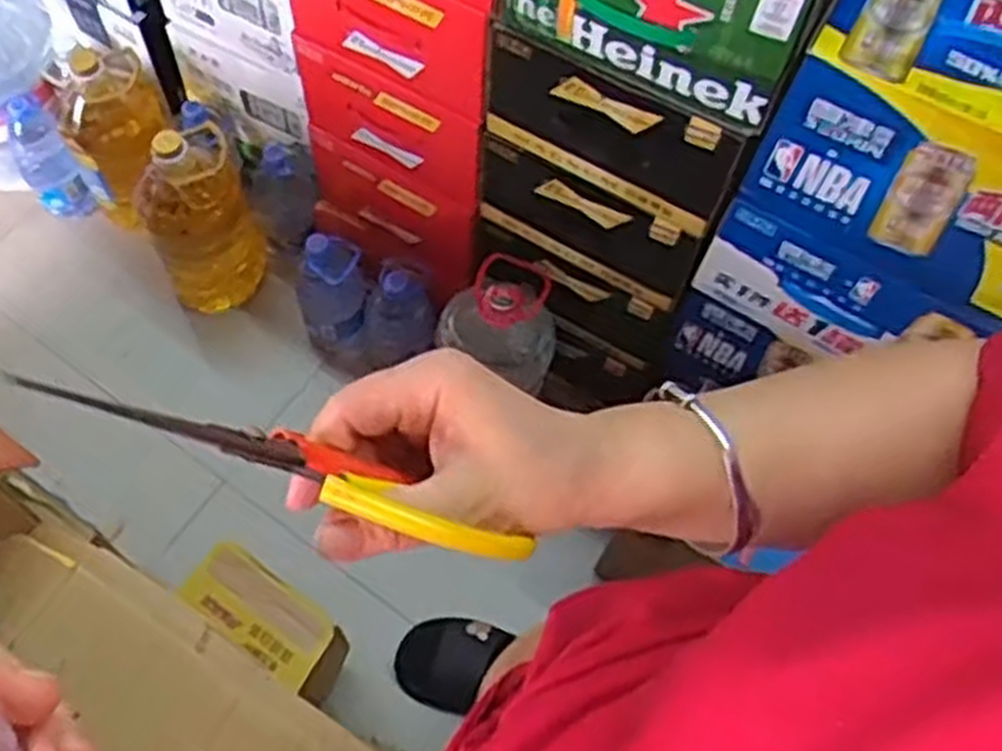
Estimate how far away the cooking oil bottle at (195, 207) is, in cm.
145.3
